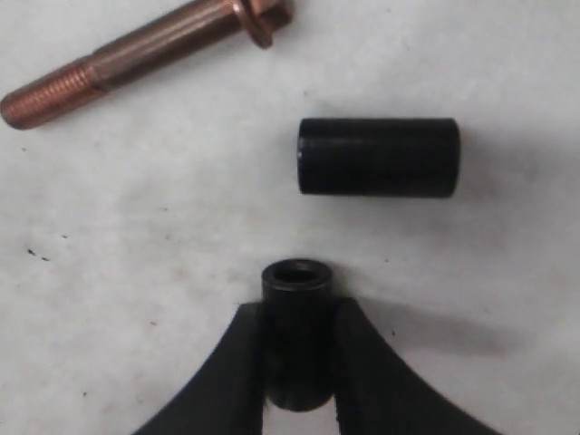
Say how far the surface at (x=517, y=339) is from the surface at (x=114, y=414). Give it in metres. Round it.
About 0.11 m
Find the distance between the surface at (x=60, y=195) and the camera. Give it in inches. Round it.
About 4 in
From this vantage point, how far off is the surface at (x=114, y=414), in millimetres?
About 126 mm
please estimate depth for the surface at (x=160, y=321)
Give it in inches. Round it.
About 5 in
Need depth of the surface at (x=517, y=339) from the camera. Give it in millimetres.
About 111 mm
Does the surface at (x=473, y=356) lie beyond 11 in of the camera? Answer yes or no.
No
